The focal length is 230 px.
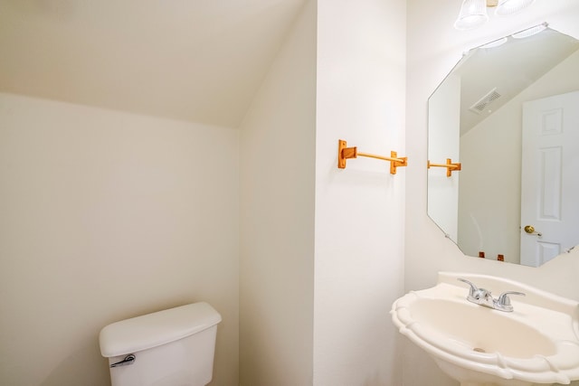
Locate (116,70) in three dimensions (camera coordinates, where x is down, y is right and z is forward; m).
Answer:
(-0.55, -0.78, 1.05)

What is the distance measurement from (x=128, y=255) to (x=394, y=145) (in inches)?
60.0

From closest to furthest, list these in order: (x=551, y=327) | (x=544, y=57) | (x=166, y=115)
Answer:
(x=551, y=327) < (x=544, y=57) < (x=166, y=115)

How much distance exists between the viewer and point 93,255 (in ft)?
3.79

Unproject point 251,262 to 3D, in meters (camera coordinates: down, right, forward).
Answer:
(0.42, -0.23, 1.41)

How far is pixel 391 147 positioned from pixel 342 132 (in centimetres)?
38

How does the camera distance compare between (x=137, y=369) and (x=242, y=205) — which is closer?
(x=137, y=369)

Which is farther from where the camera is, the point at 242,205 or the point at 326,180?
the point at 242,205

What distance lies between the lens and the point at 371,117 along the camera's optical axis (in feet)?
3.66

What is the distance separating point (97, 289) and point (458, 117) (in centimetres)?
195

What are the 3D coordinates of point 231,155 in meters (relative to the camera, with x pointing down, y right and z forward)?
(-0.24, -0.38, 1.54)

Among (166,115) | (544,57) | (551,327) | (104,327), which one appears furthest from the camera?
(166,115)

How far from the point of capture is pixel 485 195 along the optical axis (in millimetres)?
1034

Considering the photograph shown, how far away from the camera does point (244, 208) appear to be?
149 centimetres

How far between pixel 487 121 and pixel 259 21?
109cm

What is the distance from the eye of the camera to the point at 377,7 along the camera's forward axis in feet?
3.75

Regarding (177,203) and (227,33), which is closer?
(227,33)

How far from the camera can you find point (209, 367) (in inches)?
46.2

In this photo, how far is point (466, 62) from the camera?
3.54 feet

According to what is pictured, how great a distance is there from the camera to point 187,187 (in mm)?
1393

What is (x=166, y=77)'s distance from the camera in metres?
1.13

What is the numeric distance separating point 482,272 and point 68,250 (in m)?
1.90

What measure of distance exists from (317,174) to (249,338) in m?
1.15
